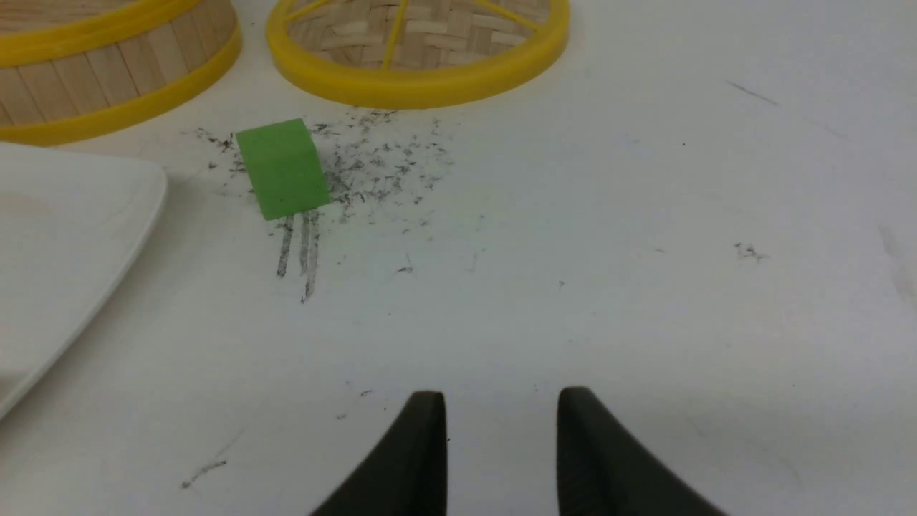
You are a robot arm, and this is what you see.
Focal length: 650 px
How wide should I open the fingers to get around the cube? 3.5 cm
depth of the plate 34.3 cm
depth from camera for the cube 32.5 cm
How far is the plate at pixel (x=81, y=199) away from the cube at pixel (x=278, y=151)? 11.3 cm
